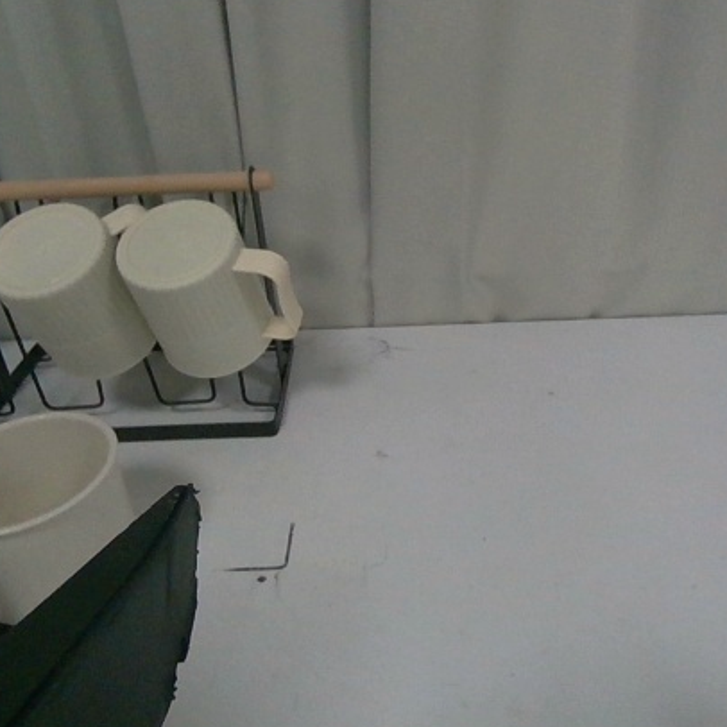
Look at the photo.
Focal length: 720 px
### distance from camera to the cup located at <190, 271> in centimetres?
41.8 cm

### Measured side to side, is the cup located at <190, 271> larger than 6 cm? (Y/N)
Y

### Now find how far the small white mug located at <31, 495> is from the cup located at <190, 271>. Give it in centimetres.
15.6 cm

